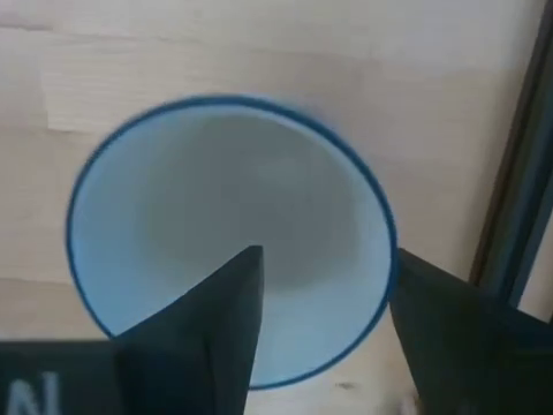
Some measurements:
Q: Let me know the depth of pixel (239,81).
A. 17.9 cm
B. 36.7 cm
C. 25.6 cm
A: A
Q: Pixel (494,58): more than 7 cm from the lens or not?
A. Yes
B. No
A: A
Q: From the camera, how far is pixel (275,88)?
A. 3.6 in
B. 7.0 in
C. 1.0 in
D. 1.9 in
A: B
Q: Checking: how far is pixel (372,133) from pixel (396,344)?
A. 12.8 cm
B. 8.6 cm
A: A
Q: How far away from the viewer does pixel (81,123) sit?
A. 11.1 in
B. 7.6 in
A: B
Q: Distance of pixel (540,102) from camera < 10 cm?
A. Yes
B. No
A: B
